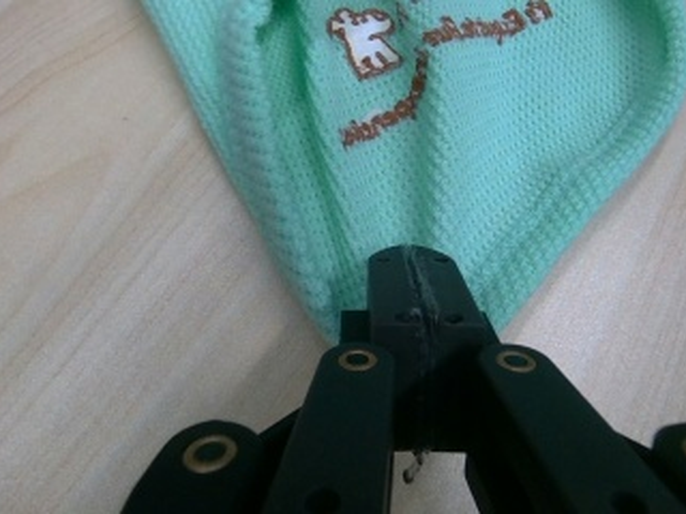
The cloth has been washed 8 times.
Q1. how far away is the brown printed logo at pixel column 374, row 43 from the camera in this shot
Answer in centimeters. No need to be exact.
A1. The estimated depth of the brown printed logo at pixel column 374, row 43 from the camera is 11 cm.

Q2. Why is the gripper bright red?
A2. The gripper isn't red; it's black.

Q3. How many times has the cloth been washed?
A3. The cloth has been washed 8 times.

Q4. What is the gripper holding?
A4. A mint green cloth

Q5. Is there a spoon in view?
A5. No, there isn't.

